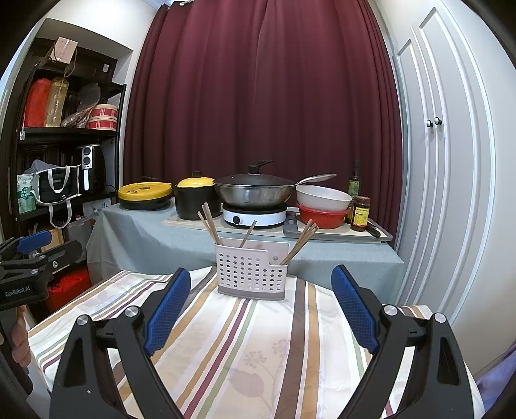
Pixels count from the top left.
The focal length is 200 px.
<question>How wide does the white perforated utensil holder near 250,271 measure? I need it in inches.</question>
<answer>Somewhere near 7 inches.</answer>
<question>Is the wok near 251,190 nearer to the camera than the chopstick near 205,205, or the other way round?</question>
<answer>The nearer one is the chopstick.</answer>
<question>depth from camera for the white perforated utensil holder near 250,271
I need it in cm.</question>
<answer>Somewhere near 49 centimeters.</answer>
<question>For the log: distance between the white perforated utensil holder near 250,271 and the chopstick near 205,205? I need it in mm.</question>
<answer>approx 198 millimeters</answer>
